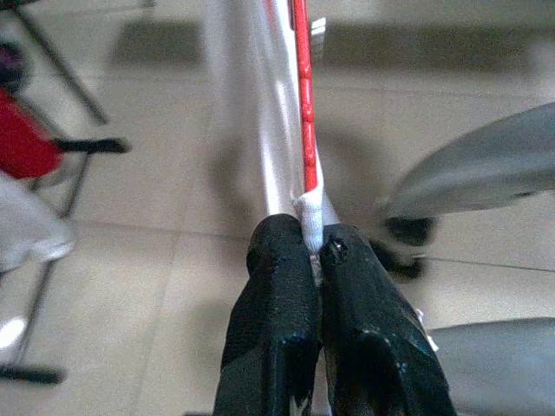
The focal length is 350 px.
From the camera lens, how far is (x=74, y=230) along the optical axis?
0.962 metres

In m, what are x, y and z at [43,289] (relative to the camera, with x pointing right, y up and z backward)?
(-0.621, -0.211, -0.912)

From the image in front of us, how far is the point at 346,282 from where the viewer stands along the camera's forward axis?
0.221ft

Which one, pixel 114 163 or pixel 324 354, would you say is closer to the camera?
pixel 324 354

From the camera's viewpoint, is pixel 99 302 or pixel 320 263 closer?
pixel 320 263

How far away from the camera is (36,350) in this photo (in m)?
0.862

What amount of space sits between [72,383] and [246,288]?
3.249 feet

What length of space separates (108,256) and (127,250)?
0.167ft

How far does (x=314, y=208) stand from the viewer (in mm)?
81

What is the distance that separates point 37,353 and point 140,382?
276 millimetres

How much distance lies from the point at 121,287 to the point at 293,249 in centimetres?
94.4

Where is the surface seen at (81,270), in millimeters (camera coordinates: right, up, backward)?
(-526, -163, -923)

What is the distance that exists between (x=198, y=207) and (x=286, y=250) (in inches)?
36.19

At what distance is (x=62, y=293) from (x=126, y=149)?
43.2 centimetres

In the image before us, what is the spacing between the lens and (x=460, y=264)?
35.13 inches

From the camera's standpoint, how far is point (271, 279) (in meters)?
0.068

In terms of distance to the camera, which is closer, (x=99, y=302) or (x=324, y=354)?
(x=324, y=354)

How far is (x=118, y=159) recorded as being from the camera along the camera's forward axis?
1033mm

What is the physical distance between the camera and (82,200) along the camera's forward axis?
99.1 cm

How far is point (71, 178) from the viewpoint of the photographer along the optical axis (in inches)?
40.10

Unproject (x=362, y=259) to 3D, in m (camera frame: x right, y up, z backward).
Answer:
(0.017, -0.010, -0.073)
